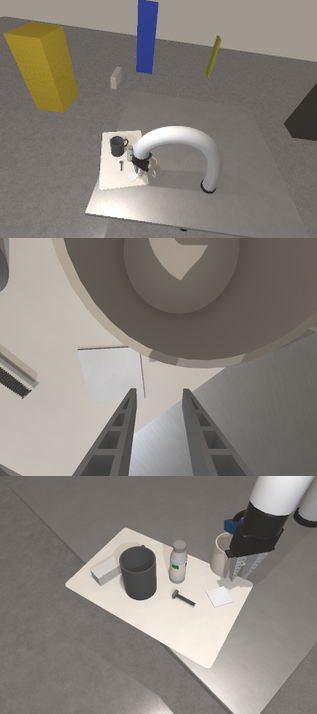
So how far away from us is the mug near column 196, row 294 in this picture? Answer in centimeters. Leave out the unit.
12.9
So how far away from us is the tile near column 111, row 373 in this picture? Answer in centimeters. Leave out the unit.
15.7
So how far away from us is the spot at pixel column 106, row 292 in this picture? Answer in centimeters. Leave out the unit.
6.5
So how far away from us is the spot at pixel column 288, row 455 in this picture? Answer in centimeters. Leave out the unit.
20.2
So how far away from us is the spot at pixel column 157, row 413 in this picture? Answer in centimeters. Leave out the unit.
17.8
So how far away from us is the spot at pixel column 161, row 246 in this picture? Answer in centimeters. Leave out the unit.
11.7
